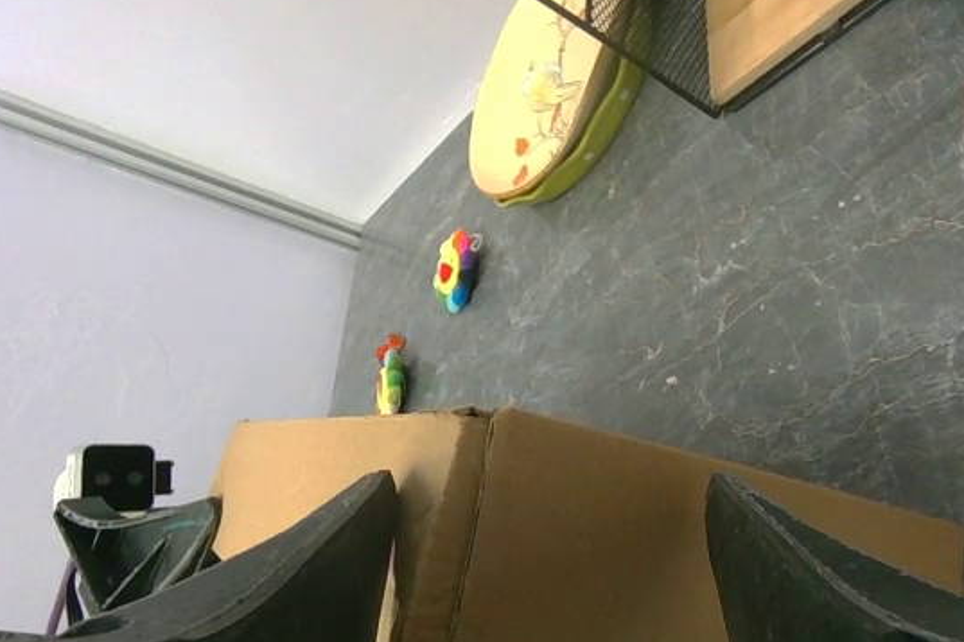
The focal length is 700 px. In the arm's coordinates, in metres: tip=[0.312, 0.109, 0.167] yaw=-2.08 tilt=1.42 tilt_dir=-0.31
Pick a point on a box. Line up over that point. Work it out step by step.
Box: pixel (559, 608)
Spot straight below the gripper: (553, 488)
Gap right in the picture ~ 0.000 m
Gap up in the picture ~ -0.024 m
Picture right, in the arm's axes = (cos(yaw), sin(yaw)) = (cos(-2.08), sin(-2.08)) = (-0.487, -0.873)
Picture up, in the arm's axes = (-sin(yaw), cos(yaw)) = (0.873, -0.487)
Move = gap right * picture right + gap up * picture up = 0.000 * (-0.487, -0.873) + (-0.024) * (0.873, -0.487) = (-0.021, 0.012) m
Goal = tip + move = (0.312, 0.109) + (-0.021, 0.012) = (0.291, 0.121) m
Length of the move = sqrt((-0.021)**2 + 0.012**2) = 0.024 m
Lined up to begin with (within 0.02 m)? 0.024 >= 0.02, so no
